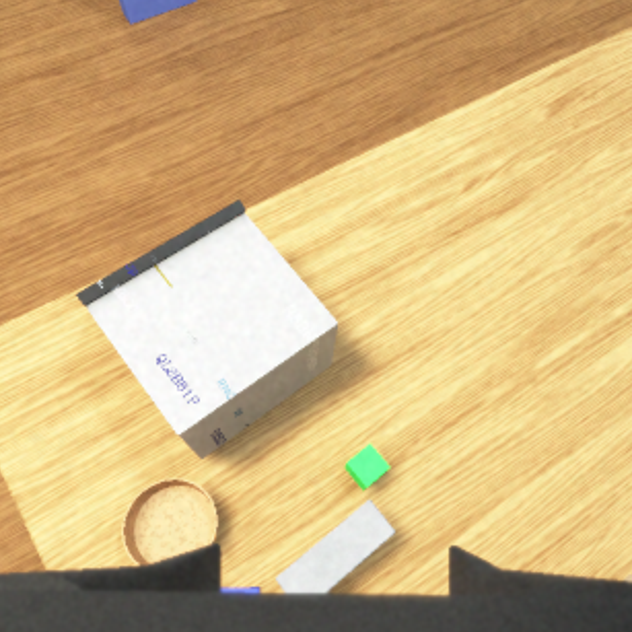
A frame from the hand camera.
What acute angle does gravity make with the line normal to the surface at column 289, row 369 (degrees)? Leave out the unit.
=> 89
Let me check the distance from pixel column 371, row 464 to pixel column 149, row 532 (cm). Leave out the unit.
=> 15
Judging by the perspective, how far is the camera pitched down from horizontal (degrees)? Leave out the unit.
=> 65
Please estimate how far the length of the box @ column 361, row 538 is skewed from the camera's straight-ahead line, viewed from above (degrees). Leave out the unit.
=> 50
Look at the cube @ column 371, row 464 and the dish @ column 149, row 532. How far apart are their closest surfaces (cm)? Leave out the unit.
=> 9
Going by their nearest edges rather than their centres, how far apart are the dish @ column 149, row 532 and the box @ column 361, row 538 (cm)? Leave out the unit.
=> 4
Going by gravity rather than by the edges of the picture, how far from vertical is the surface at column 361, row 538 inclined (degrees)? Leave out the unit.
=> 90
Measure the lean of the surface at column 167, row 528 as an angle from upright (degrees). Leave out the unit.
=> 90
